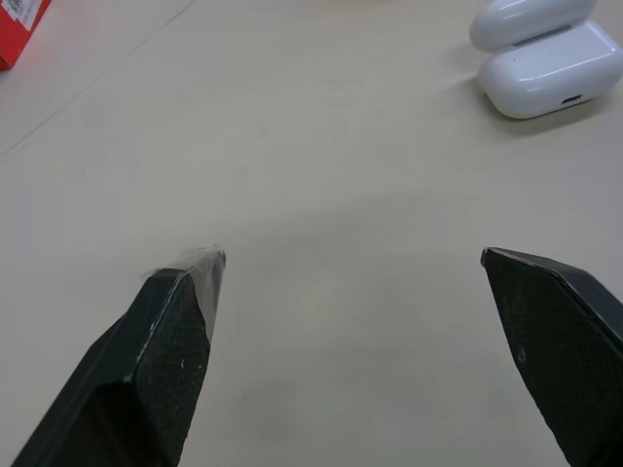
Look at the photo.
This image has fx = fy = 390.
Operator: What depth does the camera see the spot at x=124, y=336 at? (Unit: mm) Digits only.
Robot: 61
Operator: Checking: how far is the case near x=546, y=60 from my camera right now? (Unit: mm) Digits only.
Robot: 142
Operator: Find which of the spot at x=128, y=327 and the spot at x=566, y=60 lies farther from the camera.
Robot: spot at x=566, y=60
